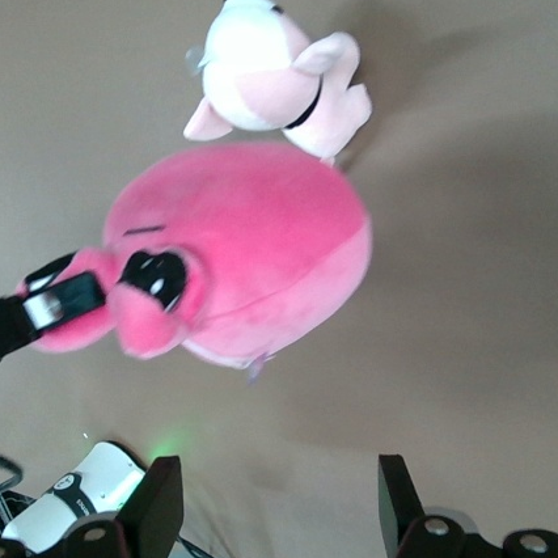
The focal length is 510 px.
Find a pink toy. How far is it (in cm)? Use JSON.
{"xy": [237, 244], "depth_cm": 29.2}
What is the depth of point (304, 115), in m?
0.49
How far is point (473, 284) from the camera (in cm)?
57.4
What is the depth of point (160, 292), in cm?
26.0
